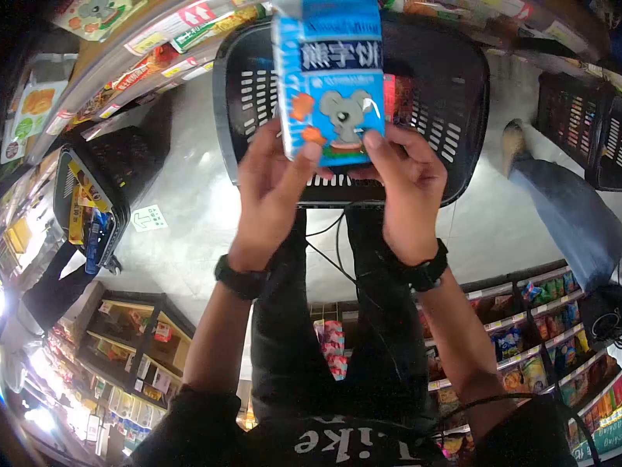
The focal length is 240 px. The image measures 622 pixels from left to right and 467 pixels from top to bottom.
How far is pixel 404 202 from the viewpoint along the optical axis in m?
0.194

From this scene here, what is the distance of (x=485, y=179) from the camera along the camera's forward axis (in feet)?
2.701

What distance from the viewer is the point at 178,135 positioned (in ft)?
2.687

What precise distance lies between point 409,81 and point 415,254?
0.592 metres

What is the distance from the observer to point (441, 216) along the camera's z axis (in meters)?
1.004

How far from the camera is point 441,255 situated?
0.742ft

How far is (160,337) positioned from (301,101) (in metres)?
1.891

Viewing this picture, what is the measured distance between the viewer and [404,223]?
0.678 ft

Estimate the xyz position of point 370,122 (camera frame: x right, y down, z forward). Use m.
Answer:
(0.048, -0.093, 0.180)

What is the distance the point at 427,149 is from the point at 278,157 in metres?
0.145

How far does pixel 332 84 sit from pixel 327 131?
0.133 ft

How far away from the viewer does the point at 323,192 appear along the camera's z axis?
1.695 ft

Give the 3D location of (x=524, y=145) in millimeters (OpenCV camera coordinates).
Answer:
(862, -375, 635)

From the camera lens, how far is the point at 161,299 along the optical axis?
4.873 ft

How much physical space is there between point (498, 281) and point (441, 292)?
1.380 meters

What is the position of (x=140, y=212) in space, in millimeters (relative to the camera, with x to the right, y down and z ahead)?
(-937, -117, 1064)

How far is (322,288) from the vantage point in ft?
4.607

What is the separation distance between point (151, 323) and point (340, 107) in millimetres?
1879
